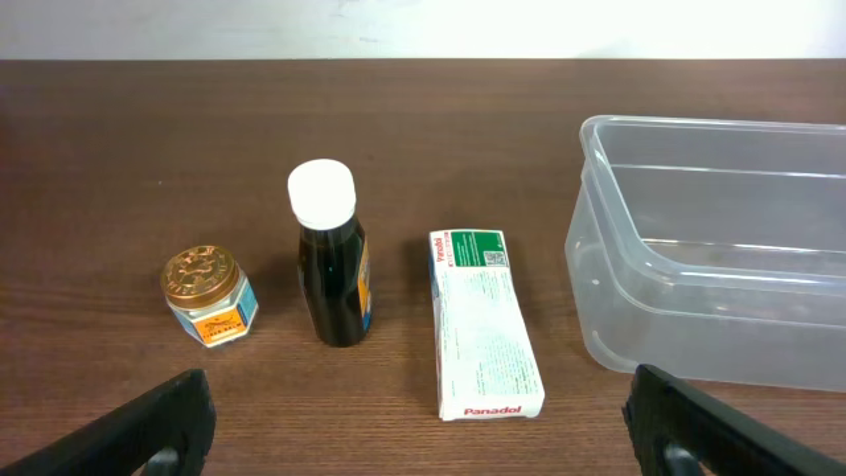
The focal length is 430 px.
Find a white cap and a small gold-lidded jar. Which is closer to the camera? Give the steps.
White cap: pixel (321, 187), depth ≈ 19.6 cm
Small gold-lidded jar: pixel (209, 296), depth ≈ 22.9 cm
Comparison: 19.6 < 22.9
Answer: white cap
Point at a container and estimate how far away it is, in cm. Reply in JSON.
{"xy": [706, 238], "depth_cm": 32.3}
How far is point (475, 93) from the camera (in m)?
0.507
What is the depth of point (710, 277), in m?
0.183
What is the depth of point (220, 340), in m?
0.254
